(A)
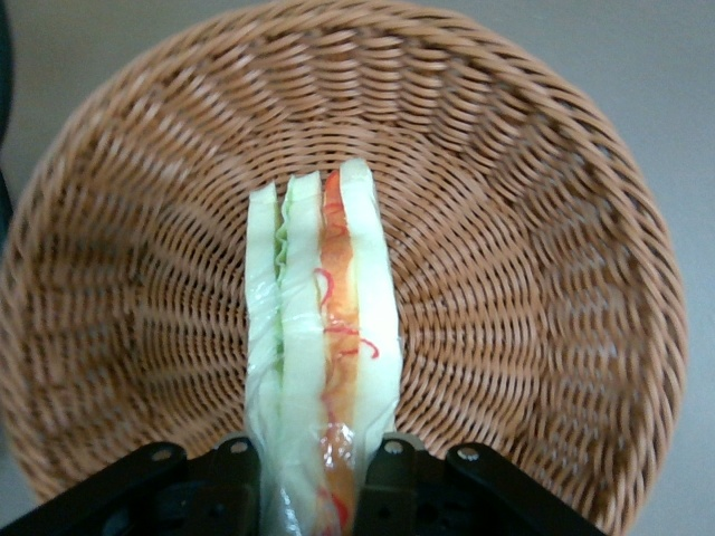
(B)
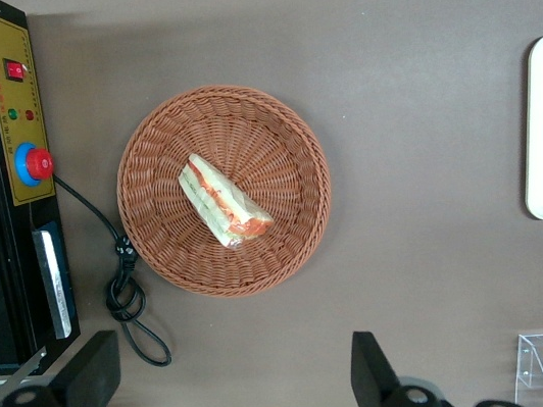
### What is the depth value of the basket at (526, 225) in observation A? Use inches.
8.4

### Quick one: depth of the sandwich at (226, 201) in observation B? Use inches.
19.3

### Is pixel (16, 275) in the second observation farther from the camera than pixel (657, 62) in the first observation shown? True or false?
True.

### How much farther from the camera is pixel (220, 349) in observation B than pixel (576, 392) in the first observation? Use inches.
17.3

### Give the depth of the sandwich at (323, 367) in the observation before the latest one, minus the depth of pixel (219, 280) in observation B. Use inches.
-17.7

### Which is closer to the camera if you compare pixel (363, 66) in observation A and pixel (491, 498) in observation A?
pixel (491, 498) in observation A

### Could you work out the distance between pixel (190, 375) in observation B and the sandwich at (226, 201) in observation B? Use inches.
13.3

